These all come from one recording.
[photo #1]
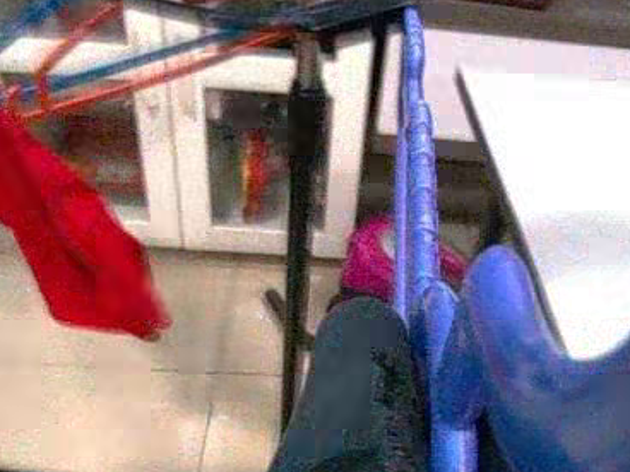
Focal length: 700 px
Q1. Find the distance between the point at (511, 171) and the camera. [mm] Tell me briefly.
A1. Looks like 555 millimeters.

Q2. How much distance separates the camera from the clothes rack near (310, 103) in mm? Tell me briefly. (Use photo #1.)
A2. Close to 607 millimeters.

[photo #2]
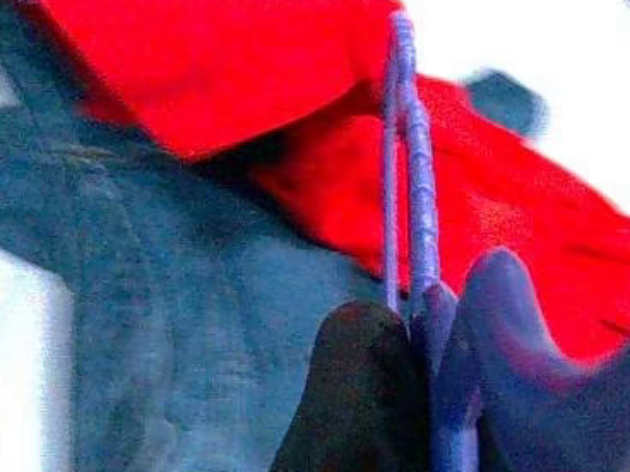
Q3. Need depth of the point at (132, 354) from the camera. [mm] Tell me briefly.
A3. About 251 millimeters from the camera.

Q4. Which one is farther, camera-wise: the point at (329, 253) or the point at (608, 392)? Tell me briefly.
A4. The point at (329, 253) is deeper.

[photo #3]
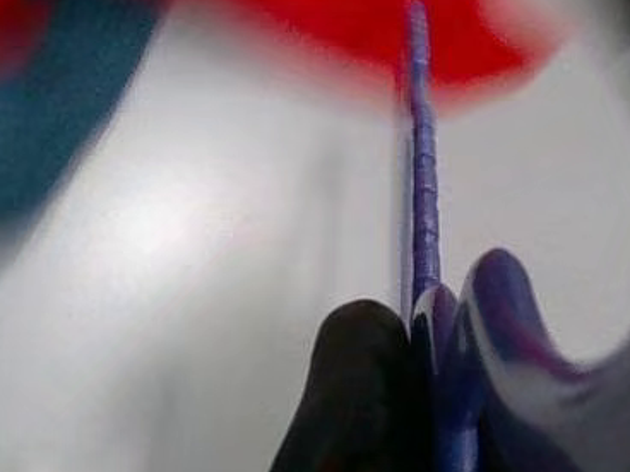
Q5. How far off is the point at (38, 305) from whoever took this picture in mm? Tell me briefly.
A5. The point at (38, 305) sits about 245 millimeters away.

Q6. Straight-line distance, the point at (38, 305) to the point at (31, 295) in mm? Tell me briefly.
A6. Roughly 4 millimeters.

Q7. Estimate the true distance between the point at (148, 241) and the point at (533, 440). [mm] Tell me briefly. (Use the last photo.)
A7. About 231 millimeters, straight-line.

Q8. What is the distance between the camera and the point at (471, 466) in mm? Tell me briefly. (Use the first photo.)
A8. Roughly 69 millimeters from the viewpoint.

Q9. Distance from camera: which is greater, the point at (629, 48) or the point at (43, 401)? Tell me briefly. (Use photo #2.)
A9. I'd go with the point at (629, 48).

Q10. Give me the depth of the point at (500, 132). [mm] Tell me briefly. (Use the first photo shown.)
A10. That's 617 millimeters.

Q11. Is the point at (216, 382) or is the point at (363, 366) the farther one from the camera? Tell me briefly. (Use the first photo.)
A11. I'd go with the point at (216, 382).

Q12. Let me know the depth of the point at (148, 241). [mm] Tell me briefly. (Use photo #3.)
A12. Estimated at 281 millimeters.

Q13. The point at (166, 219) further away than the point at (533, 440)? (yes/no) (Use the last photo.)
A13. yes

